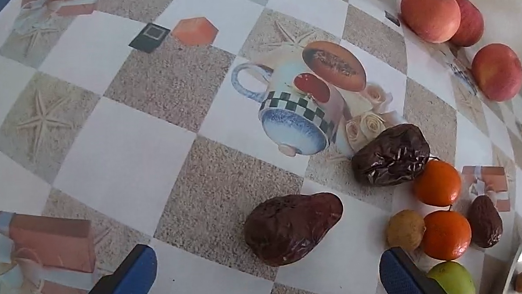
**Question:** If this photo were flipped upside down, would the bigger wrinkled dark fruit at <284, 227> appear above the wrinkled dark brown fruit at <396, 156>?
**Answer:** yes

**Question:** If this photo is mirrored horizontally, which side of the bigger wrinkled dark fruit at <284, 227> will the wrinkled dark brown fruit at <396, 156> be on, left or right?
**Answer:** left

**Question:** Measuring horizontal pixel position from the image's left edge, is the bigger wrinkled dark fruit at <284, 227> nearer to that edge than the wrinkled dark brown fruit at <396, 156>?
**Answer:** yes

